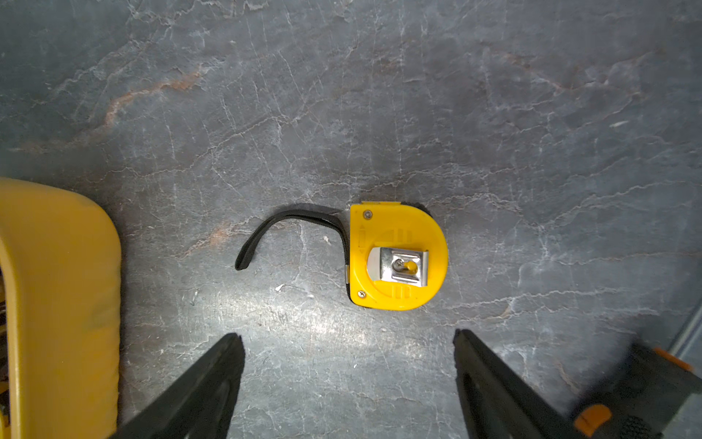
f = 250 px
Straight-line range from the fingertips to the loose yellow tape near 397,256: 5.6 cm.
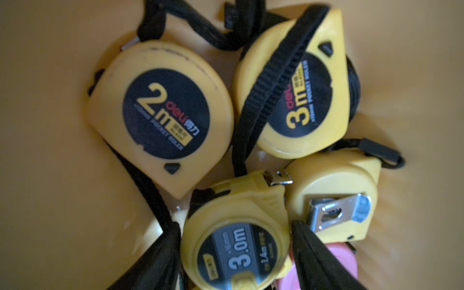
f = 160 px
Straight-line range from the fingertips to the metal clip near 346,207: 6.5 cm.
